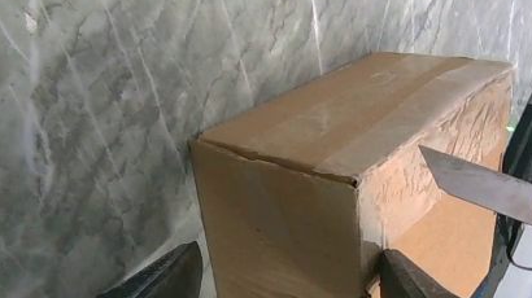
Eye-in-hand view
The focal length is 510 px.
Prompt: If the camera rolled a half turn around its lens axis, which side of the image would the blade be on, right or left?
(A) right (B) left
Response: B

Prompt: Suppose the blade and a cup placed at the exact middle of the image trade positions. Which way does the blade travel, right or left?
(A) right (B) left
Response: B

